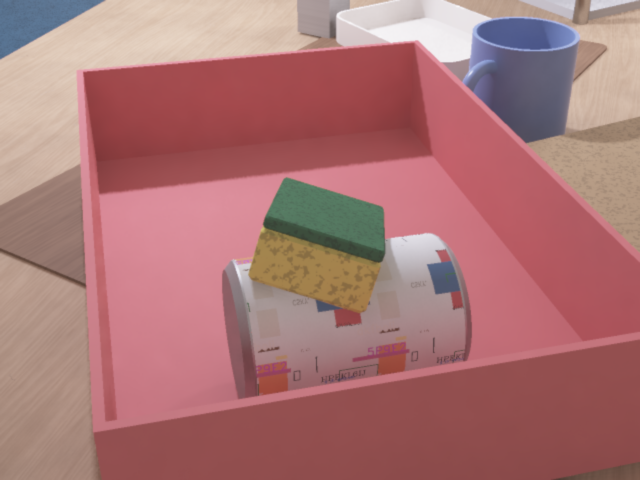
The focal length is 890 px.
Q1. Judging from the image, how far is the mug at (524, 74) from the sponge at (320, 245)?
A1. 321mm

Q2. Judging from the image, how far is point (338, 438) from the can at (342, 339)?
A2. 58mm

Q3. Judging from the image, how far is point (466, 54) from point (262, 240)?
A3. 538mm

